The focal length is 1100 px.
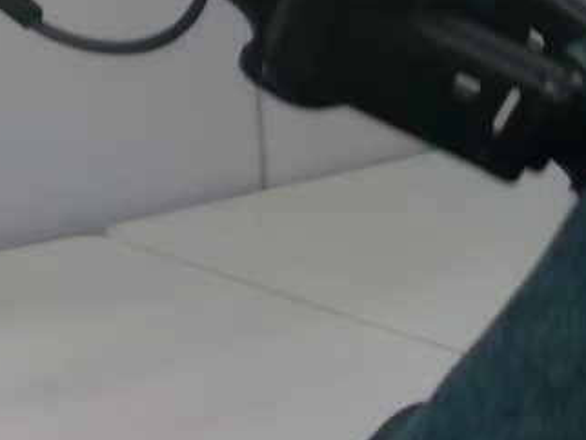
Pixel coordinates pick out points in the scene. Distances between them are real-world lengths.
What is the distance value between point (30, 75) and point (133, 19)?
98 millimetres

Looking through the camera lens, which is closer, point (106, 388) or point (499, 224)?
point (106, 388)

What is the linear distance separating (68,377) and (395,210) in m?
0.420

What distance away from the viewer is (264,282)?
76.8 cm

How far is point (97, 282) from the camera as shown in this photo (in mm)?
790

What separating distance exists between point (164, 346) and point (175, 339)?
0.015m

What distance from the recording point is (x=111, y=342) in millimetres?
665

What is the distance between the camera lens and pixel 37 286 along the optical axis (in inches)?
31.18

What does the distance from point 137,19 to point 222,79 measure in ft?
0.326

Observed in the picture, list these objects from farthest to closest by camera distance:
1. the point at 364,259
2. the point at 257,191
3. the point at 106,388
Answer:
the point at 257,191 → the point at 364,259 → the point at 106,388

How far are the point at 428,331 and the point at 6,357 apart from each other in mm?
248

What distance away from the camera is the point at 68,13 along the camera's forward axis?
85.8 centimetres

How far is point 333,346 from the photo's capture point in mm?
638

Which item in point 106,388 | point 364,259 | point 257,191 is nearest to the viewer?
point 106,388

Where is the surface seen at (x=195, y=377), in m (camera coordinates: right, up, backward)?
(-0.053, -0.086, -0.601)

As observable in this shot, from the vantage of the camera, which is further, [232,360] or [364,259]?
[364,259]

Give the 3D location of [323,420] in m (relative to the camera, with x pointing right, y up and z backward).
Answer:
(0.015, -0.098, -0.539)

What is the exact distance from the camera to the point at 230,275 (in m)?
0.791

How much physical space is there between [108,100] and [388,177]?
1.041 ft

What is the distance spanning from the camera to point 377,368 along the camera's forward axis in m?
0.603

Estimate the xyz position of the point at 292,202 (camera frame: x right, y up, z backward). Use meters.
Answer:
(-0.001, 0.016, -0.989)

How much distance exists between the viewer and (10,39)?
836 millimetres
